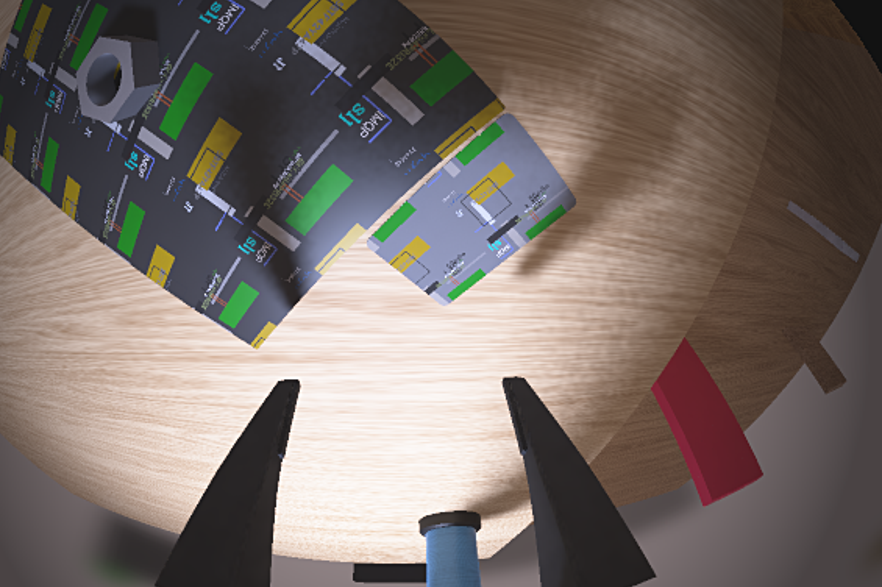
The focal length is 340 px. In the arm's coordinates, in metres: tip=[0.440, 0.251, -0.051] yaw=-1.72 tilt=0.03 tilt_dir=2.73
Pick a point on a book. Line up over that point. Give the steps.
Book: at (233, 120)
Where the gripper would land: (401, 319)
Error right in the image: about -0.062 m
Error up in the image: about 0.109 m
Image right, in the arm's axes = (cos(yaw), sin(yaw)) = (cos(-1.72), sin(-1.72)) = (-0.149, -0.989)
Image up, in the arm's axes = (-sin(yaw), cos(yaw)) = (0.989, -0.149)
Move = error right * image right + error up * image up = -0.062 * (-0.149, -0.989) + 0.109 * (0.989, -0.149) = (0.117, 0.045) m
Goal = tip + move = (0.440, 0.251) + (0.117, 0.045) = (0.557, 0.296) m
Length of the move = sqrt(0.117^2 + 0.045^2) = 0.125 m
Lined up already (within 0.02 m)? 0.125 >= 0.02, so no
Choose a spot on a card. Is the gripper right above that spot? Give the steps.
Card: at (473, 213)
Where the gripper would land: (401, 319)
Error right in the image: about 0.031 m
Error up in the image: about 0.061 m
Image right, in the arm's axes = (cos(yaw), sin(yaw)) = (cos(-1.72), sin(-1.72)) = (-0.149, -0.989)
Image up, in the arm's axes = (-sin(yaw), cos(yaw)) = (0.989, -0.149)
Move = error right * image right + error up * image up = 0.031 * (-0.149, -0.989) + 0.061 * (0.989, -0.149) = (0.056, -0.040) m
Goal = tip + move = (0.440, 0.251) + (0.056, -0.040) = (0.496, 0.211) m
Length of the move = sqrt(0.056^2 + (-0.040)^2) = 0.069 m
Lined up (within 0.02 m)? 0.069 >= 0.02, so no
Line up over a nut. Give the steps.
Nut: at (131, 91)
Where the gripper would land: (401, 319)
Error right in the image: about -0.094 m
Error up in the image: about 0.132 m
Image right, in the arm's axes = (cos(yaw), sin(yaw)) = (cos(-1.72), sin(-1.72)) = (-0.149, -0.989)
Image up, in the arm's axes = (-sin(yaw), cos(yaw)) = (0.989, -0.149)
Move = error right * image right + error up * image up = -0.094 * (-0.149, -0.989) + 0.132 * (0.989, -0.149) = (0.145, 0.073) m
Goal = tip + move = (0.440, 0.251) + (0.145, 0.073) = (0.585, 0.324) m
Length of the move = sqrt(0.145^2 + 0.073^2) = 0.162 m
Lined up already (within 0.02 m)? 0.162 >= 0.02, so no
